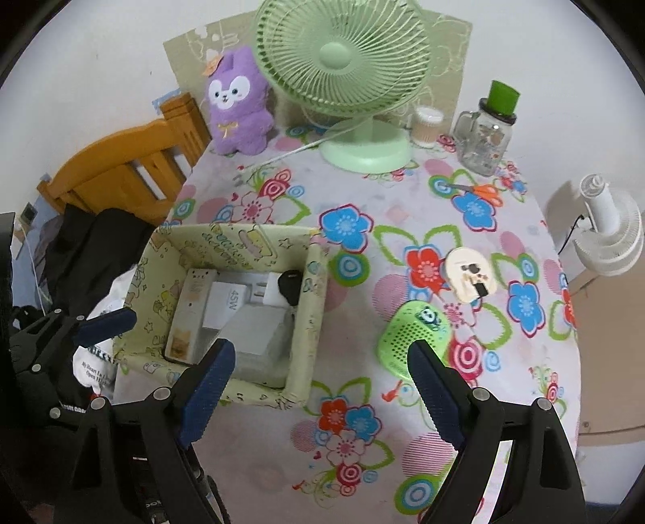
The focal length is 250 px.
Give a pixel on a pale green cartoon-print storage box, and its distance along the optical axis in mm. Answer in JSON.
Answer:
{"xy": [298, 334], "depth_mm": 180}

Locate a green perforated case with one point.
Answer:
(413, 334)

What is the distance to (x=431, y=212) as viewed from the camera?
0.338m

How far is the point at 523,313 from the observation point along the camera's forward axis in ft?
0.833

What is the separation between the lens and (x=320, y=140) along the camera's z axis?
412 millimetres

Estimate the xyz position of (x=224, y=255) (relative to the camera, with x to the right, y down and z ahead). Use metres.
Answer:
(-0.107, -0.023, 0.264)

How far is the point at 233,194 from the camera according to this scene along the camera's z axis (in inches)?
15.21

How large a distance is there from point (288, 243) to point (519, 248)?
0.352m

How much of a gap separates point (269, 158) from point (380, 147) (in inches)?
8.13

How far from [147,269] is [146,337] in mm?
76

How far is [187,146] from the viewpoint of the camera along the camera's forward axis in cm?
46.6

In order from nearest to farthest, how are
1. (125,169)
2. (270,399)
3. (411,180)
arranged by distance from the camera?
(270,399) < (411,180) < (125,169)

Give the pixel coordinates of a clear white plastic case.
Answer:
(258, 338)

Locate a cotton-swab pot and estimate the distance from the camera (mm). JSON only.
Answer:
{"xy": [425, 127], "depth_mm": 373}

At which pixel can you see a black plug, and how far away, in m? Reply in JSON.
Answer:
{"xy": [289, 284], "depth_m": 0.260}

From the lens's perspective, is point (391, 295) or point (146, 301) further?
point (391, 295)

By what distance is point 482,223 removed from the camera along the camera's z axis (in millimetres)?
323

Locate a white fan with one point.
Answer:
[608,229]

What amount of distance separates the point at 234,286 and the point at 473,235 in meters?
0.336

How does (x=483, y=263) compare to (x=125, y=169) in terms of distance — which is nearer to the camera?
(x=483, y=263)

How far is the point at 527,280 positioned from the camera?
0.897ft

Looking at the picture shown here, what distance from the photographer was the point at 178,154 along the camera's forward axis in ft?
1.751

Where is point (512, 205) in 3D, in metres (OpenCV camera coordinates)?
(0.348, -0.127, 0.336)
